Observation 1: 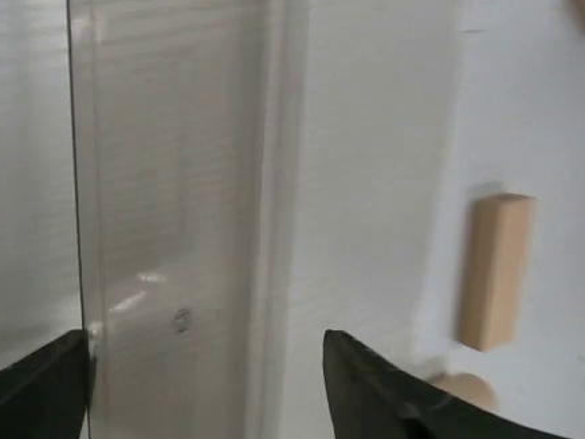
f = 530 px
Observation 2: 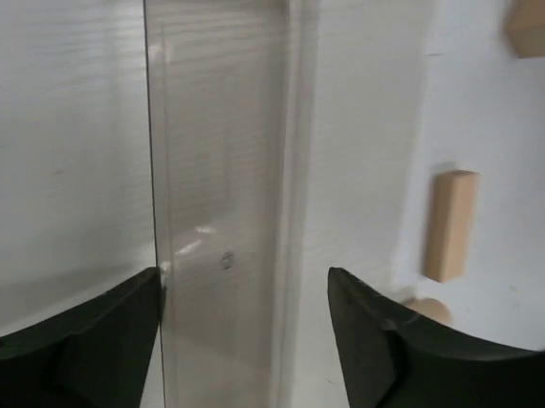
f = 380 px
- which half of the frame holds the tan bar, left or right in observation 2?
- Right.
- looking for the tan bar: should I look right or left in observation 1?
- Right.
